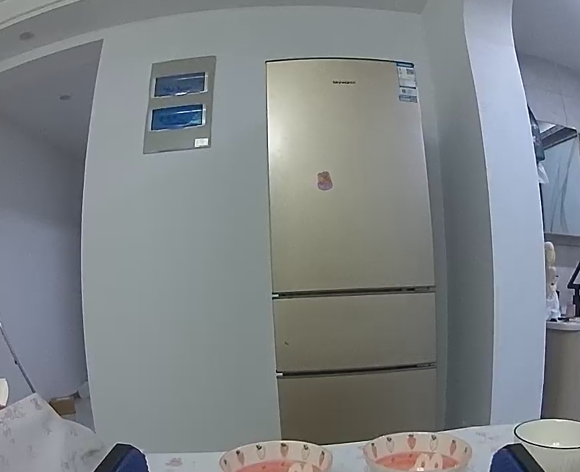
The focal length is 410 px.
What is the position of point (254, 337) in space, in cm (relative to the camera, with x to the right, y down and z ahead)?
(-15.5, 43.5, 174.2)

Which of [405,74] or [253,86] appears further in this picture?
[253,86]

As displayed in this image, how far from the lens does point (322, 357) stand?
123.1 centimetres

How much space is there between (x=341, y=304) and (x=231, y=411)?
2.737 feet

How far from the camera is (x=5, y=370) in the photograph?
96.30 inches

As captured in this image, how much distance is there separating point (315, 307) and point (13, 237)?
271.6 centimetres

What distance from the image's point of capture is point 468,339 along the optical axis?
1.523 m

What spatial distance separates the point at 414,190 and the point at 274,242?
482 millimetres

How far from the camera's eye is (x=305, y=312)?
49.21 inches

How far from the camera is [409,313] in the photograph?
1.249 m

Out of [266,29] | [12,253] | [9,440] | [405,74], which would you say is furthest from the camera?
[12,253]

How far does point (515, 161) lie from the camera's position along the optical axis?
1389 mm

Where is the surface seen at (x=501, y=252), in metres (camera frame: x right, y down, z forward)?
(0.753, 0.031, 1.345)

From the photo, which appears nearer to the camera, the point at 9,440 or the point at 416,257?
the point at 9,440

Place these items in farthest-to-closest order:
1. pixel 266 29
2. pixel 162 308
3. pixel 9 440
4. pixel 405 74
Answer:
pixel 266 29
pixel 162 308
pixel 405 74
pixel 9 440

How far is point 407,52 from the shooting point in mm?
1940

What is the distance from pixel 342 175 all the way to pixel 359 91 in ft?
1.049

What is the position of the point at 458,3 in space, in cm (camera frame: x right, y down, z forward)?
(68.5, -105.5, 148.9)

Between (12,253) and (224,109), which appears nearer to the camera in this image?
(224,109)

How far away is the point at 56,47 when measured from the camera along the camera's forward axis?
1.956 meters

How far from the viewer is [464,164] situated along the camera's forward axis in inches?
62.19

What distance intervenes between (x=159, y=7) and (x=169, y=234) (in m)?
1.233

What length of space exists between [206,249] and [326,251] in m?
0.702
